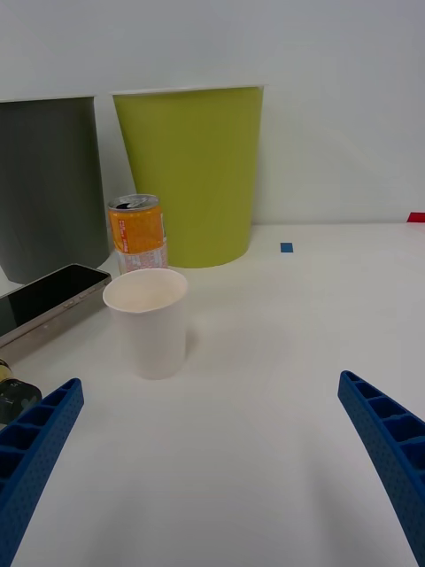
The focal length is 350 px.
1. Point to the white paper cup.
(150, 321)
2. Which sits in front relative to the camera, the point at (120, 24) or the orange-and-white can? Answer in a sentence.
Comparing the point at (120, 24) with the orange-and-white can, the nearer to the camera is the orange-and-white can.
